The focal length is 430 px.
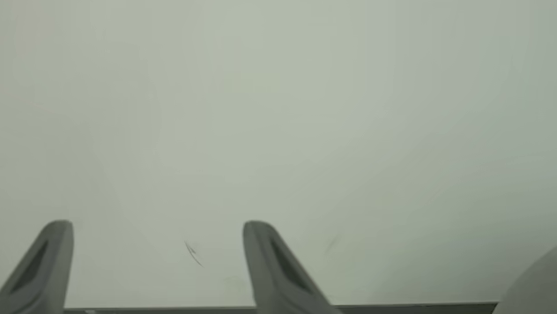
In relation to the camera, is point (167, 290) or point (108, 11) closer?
point (108, 11)

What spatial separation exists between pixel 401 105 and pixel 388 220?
0.749ft

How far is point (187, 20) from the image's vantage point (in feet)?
2.314

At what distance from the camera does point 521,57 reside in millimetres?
851

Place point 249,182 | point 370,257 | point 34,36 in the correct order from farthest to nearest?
point 370,257, point 249,182, point 34,36

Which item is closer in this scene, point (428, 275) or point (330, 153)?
point (330, 153)

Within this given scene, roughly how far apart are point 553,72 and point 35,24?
884mm

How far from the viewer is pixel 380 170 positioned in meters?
0.868

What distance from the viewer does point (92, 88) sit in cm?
69.9

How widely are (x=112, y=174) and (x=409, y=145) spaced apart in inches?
21.45

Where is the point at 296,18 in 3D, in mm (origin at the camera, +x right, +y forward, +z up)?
(25, 744, 223)

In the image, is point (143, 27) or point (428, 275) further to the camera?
point (428, 275)

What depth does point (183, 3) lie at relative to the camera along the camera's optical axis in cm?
69.7

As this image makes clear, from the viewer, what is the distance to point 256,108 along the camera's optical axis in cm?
77.6

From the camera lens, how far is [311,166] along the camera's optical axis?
0.833 metres

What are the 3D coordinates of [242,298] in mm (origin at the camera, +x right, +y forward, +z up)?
(-72, 898, -300)

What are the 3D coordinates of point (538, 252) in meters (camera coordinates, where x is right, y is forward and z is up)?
(0.535, 1.020, -0.205)

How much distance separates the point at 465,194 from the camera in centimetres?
92.8

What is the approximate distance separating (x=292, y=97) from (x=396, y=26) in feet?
0.644

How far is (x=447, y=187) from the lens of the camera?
91.3 centimetres

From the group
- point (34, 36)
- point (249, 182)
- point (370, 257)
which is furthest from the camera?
point (370, 257)

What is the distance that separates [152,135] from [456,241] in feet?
2.132

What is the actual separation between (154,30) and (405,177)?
0.534 m
